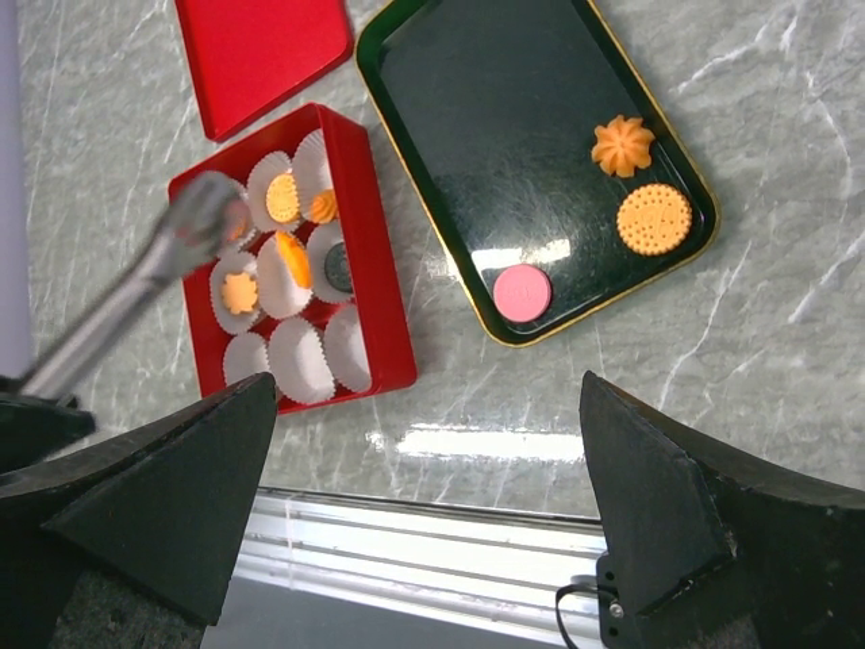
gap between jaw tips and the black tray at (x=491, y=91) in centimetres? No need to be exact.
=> 35 cm.
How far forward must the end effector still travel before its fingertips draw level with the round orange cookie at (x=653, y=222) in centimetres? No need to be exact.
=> 20 cm.
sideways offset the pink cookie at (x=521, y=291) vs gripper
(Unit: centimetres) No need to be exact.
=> Right by 6 cm.
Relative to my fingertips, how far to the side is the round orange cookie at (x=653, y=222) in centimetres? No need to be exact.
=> Right by 15 cm.
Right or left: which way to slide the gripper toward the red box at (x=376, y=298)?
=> Left.
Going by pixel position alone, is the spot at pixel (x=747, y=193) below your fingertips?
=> No.
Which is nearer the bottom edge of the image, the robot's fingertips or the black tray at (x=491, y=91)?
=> The robot's fingertips.
